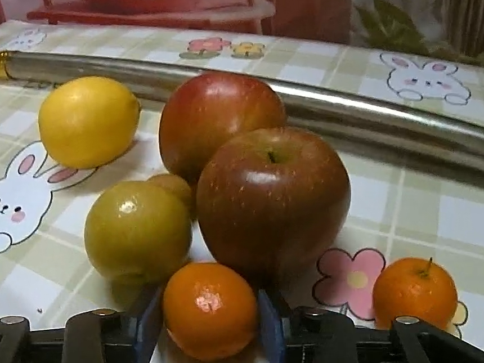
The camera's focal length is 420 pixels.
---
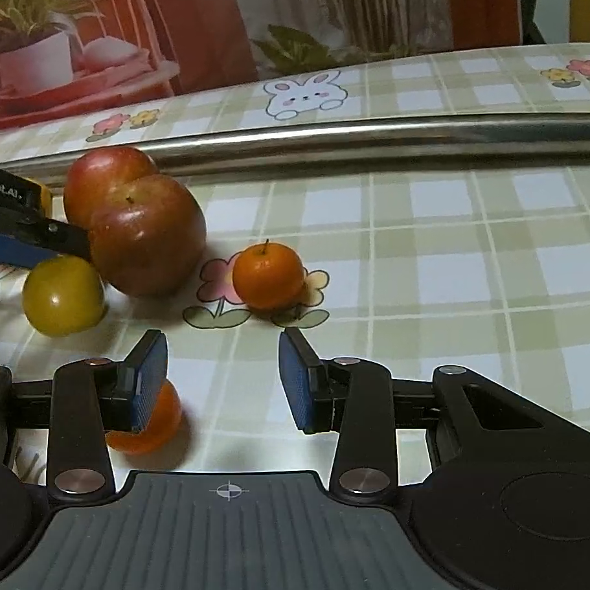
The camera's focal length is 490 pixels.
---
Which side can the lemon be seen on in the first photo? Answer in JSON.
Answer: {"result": "left"}
